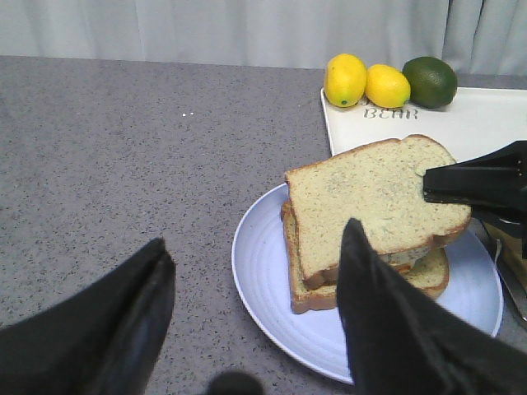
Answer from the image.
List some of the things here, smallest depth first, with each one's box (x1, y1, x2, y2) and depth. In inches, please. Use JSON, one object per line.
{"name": "white plate", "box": [231, 184, 503, 383], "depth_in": 12.6}
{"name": "yellow lemon", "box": [324, 53, 366, 108], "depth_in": 22.7}
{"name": "yellow lemon", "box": [366, 64, 411, 108], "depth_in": 22.9}
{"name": "white plate", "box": [320, 87, 527, 161], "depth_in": 23.2}

